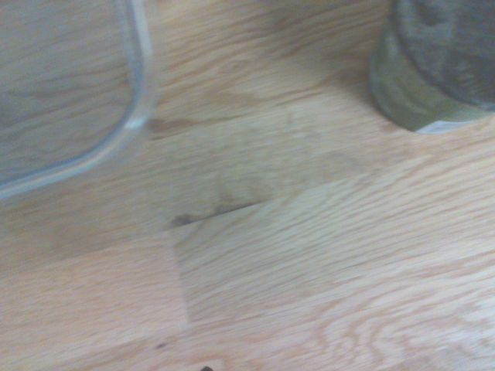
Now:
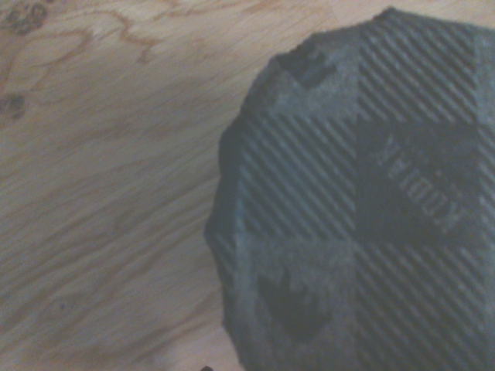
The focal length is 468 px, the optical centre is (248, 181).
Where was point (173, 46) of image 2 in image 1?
out of view
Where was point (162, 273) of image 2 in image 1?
[270, 73]
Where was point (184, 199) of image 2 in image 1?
[289, 28]
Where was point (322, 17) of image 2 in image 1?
out of view
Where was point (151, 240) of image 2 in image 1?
[265, 51]
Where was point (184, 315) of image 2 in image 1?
[282, 103]
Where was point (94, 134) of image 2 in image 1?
out of view
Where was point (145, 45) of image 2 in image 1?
out of view
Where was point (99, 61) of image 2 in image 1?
out of view
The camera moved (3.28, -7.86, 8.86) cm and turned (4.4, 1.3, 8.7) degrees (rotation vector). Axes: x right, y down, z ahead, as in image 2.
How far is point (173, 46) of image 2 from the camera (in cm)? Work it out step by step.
In image 1: out of view, so can't triangulate
Estimated depth ≈ 22.1 cm
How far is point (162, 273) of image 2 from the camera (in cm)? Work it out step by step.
In image 1: (270, 73)
Lens distortion: small
With the camera's turn undone = (270, 73) rotated by (-4.4, -1.3, -8.7) degrees = (246, 109)
Parallax in y = 109 − 273 = -164 px
Pixels from centre = 109 − 181 = -72 px
Depth = (focal length × move down − pixels from centre × move ahead) / parallax = (468 × (-7.86) − (-72) × 8.86) / (-164) = (-3678.48 − (-637.92)) / (-164) = -3040.56 / (-164) = 18.5 cm
